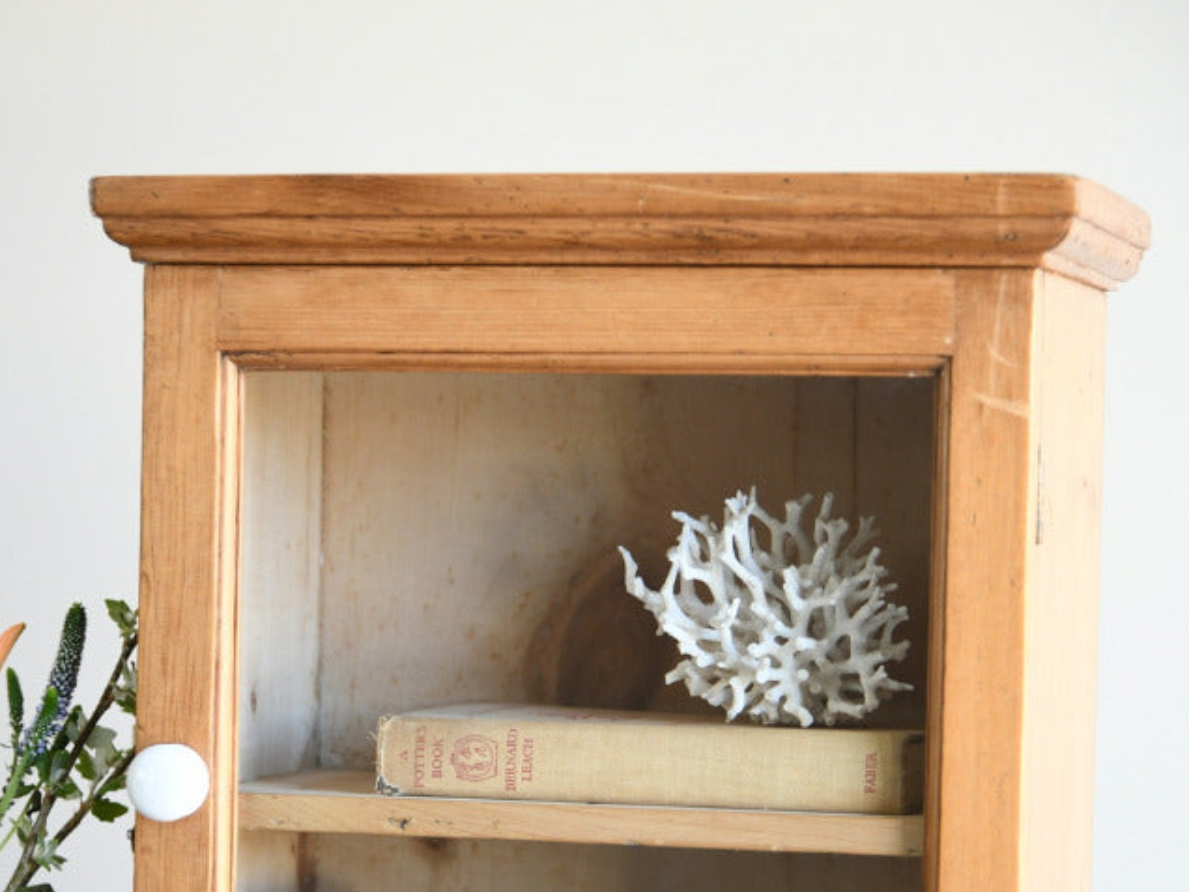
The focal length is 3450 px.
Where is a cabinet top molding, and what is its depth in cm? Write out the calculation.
Position in the image: (632, 221)
Edges: (100, 214), (1148, 230)
Apparent size = √((1148 - 100)² + (230 - 214)²) = 1048 px
Actual size ≈ 41.5 cm
Depth = focal length × actual size / apparent size = 3450 × 41.5 / 1048 = 136.6 cm
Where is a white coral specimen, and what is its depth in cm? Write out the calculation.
Position in the image: (778, 614)
Edges: (621, 545), (907, 685)
Apparent size = √((907 - 621)² + (685 - 545)²) = 318 px
Actual size ≈ 13.2 cm
Depth = focal length × actual size / apparent size = 3450 × 13.2 / 318 = 143.2 cm
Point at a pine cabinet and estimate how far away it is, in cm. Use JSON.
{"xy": [483, 560], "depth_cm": 148.8}
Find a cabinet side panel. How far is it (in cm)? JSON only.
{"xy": [1053, 825], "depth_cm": 141.3}
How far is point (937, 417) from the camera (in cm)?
136.1
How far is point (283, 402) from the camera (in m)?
1.426
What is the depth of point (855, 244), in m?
1.352
